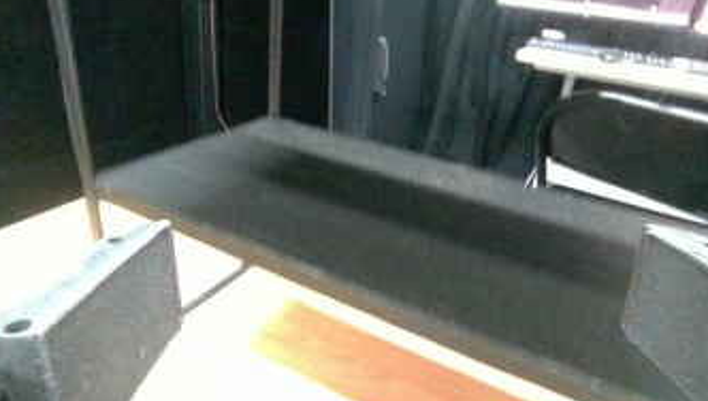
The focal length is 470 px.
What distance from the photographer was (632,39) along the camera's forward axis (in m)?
1.487

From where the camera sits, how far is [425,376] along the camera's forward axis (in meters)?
0.300

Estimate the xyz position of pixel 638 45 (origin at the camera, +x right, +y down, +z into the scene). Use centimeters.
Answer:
(92.2, -50.1, 148.3)

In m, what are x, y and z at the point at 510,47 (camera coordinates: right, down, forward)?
(0.550, -0.534, 1.617)

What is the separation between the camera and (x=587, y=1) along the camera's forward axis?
147.6 cm

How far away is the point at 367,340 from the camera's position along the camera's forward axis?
12.89 inches

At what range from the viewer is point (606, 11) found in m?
1.458

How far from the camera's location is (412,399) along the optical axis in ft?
0.930

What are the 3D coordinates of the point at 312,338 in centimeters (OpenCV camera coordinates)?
(-2.9, 9.7, 32.6)

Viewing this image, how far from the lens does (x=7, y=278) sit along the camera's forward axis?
1.377 ft

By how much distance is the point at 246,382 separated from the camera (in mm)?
288

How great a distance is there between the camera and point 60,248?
46.7 cm
